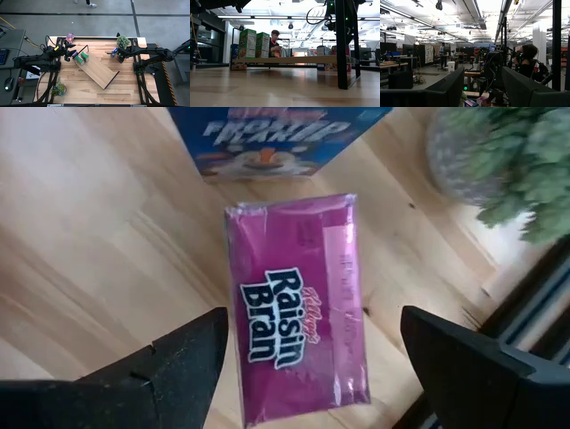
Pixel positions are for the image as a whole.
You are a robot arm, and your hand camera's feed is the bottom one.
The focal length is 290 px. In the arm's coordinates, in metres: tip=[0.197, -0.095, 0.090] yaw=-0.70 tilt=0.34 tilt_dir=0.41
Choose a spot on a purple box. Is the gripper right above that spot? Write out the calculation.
Purple box: at (298, 308)
Going straight down, the gripper lands at: (318, 318)
Error right in the image ≈ -0.010 m
Error up in the image ≈ 0.007 m
Image right, in the arm's axes = (cos(yaw), sin(yaw)) = (cos(-0.70), sin(-0.70)) = (0.765, -0.644)
Image up, in the arm's axes = (-sin(yaw), cos(yaw)) = (0.644, 0.765)
Move = error right × image right + error up × image up = -0.010 × (0.765, -0.644) + 0.007 × (0.644, 0.765) = (-0.003, 0.012) m
Goal = tip + move = (0.197, -0.095) + (-0.003, 0.012) = (0.194, -0.083) m
Length of the move = √((-0.003)² + 0.012²) = 0.012 m
Lined up (within 0.02 m)? 0.012 < 0.02, so yes
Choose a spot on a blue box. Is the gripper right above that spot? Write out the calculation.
Blue box: at (268, 135)
Going straight down, the gripper lands at: (318, 318)
Error right in the image ≈ -0.018 m
Error up in the image ≈ 0.069 m
Image right, in the arm's axes = (cos(yaw), sin(yaw)) = (cos(-0.70), sin(-0.70)) = (0.765, -0.644)
Image up, in the arm's axes = (-sin(yaw), cos(yaw)) = (0.644, 0.765)
Move = error right × image right + error up × image up = -0.018 × (0.765, -0.644) + 0.069 × (0.644, 0.765) = (0.031, 0.064) m
Goal = tip + move = (0.197, -0.095) + (0.031, 0.064) = (0.228, -0.031) m
Length of the move = √(0.031² + 0.064²) = 0.071 m
Lined up (within 0.02 m)? 0.071 ≥ 0.02, so no
